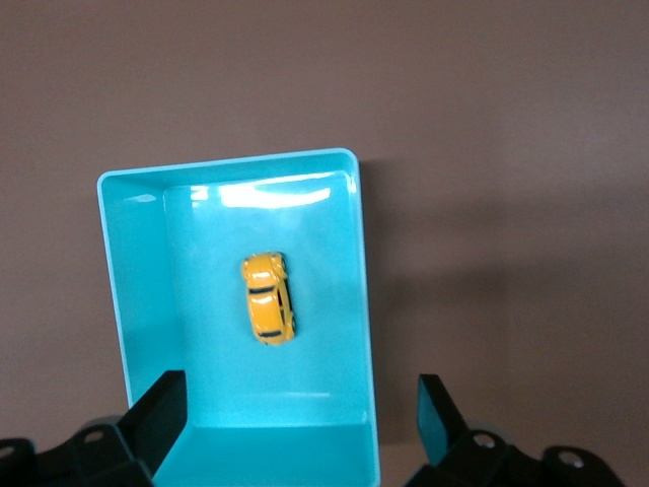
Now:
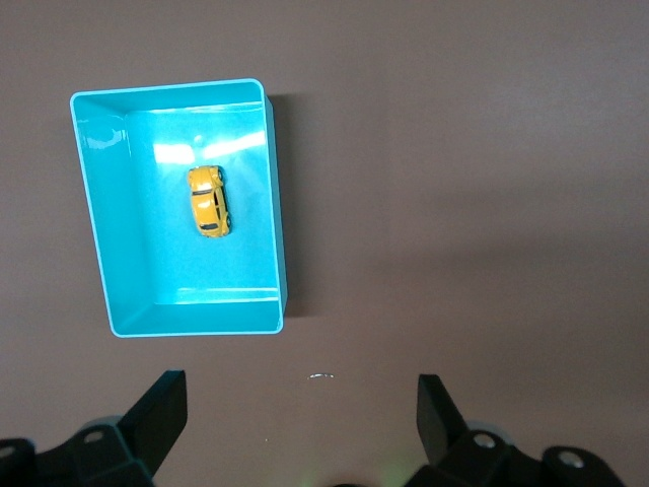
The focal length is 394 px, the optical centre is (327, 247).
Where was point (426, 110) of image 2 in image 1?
[557, 175]
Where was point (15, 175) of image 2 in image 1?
[28, 266]
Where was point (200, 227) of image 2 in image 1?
[257, 333]
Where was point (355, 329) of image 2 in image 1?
hidden
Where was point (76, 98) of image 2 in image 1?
[105, 179]
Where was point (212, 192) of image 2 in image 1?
[275, 289]
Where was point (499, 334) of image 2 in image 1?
out of view
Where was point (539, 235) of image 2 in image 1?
out of view
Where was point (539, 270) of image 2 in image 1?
out of view
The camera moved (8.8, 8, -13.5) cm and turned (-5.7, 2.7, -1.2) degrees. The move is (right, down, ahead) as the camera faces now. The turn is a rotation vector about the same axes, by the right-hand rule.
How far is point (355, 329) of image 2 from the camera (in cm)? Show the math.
In image 1: hidden, so can't triangulate
Estimated depth ≈ 62.2 cm
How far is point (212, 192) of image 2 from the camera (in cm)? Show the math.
In image 1: (275, 289)
Lens distortion: small
With the camera's turn undone = (275, 289) rotated by (5.7, -2.7, 1.2) degrees = (256, 249)
Parallax in y = 249 - 192 = 57 px
Pixels from centre = 249 - 247 = 2 px
Depth = (focal length * move down - pixels from centre * move ahead) / parallax = (394 * 8 - 2 * (-13.5)) / 57 = (3152 - (-27)) / 57 = 3179 / 57 = 55.8 cm
